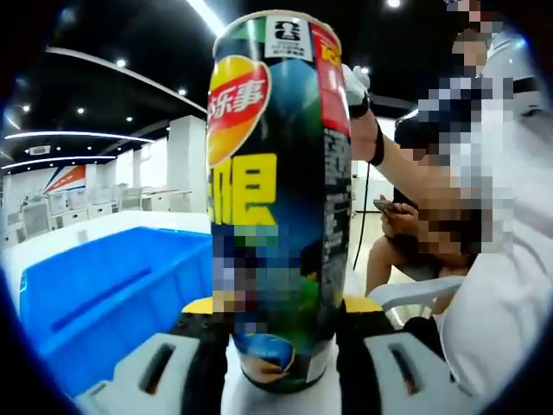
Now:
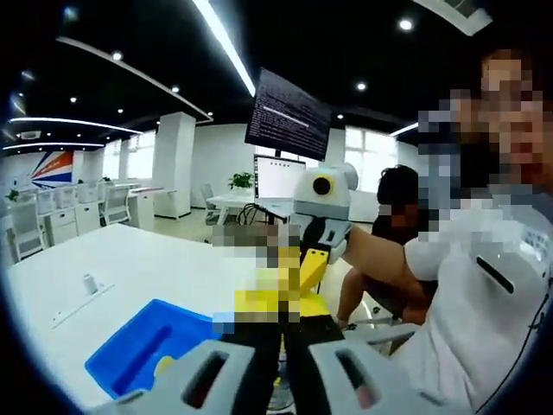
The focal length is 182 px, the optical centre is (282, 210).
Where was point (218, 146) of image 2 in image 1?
hidden
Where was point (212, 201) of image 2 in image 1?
hidden
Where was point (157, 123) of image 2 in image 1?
[167, 129]
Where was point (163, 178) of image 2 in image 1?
[178, 182]
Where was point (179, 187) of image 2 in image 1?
[194, 188]
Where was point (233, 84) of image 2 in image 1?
hidden
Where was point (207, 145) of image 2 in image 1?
hidden
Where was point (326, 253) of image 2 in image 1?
moved
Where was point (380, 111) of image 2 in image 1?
[387, 96]
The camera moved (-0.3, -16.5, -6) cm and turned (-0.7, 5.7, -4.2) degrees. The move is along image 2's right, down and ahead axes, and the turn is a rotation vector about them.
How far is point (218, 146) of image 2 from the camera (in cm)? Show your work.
In image 1: hidden, so can't triangulate
Estimated depth: about 449.8 cm
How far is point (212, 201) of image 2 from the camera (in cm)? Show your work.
In image 1: hidden, so can't triangulate
Estimated depth: about 213.2 cm
